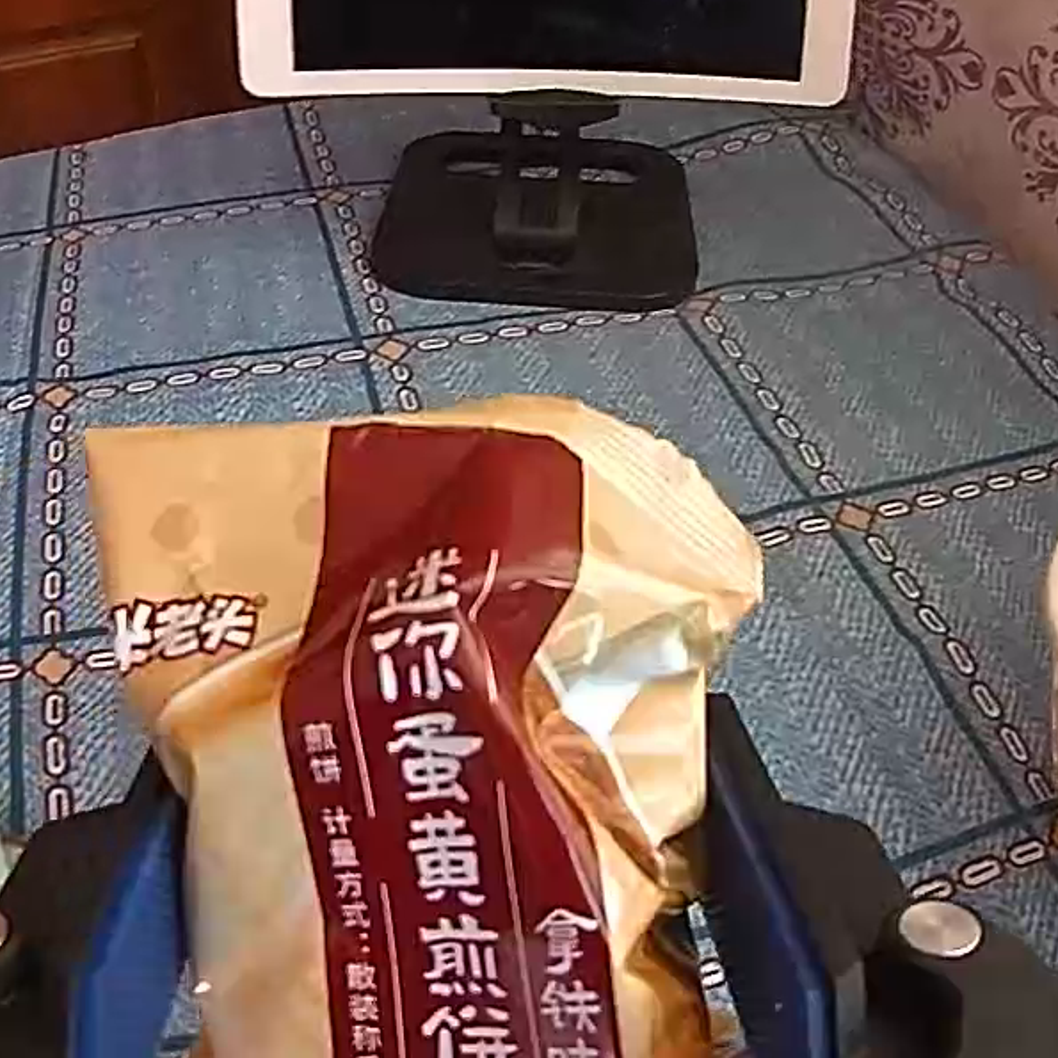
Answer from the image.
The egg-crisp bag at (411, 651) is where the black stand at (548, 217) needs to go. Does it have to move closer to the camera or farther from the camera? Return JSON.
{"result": "closer"}
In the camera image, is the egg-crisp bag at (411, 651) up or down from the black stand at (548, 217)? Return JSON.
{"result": "down"}
